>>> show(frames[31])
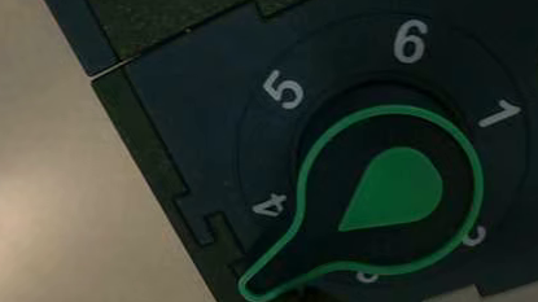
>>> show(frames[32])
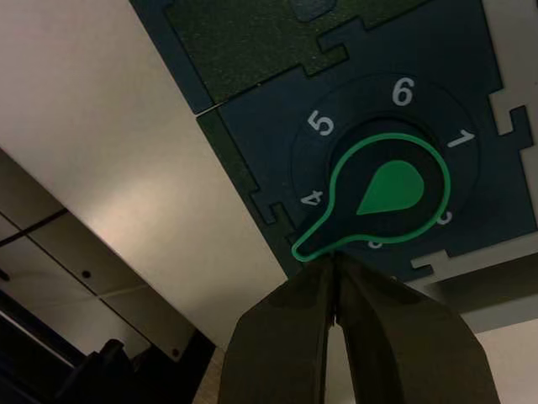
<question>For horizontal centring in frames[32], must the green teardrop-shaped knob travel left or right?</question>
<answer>left</answer>
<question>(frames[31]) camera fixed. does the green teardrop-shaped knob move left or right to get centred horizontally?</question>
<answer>left</answer>
